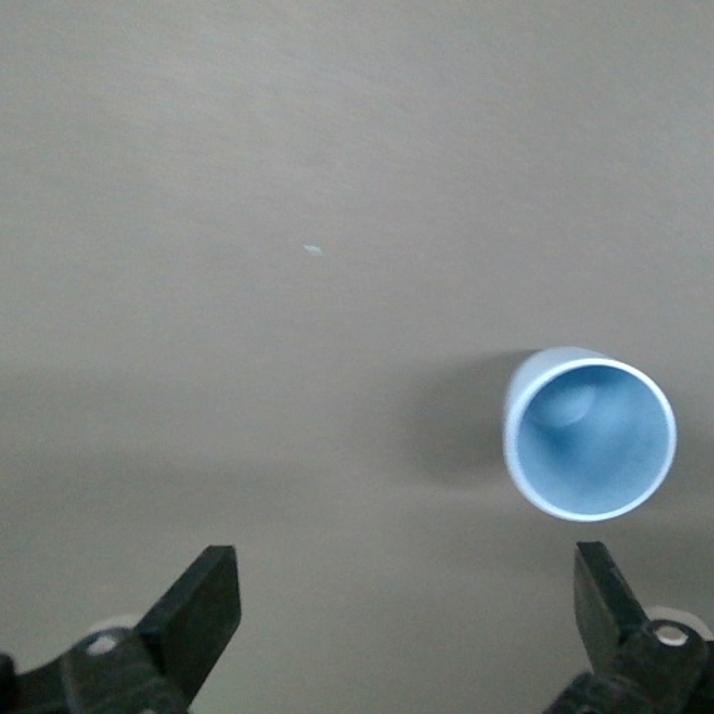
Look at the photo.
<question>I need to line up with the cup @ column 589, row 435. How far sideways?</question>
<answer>Right by 9.7 centimeters</answer>
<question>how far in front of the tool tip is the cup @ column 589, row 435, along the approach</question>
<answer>Approx. 18.3 centimeters</answer>
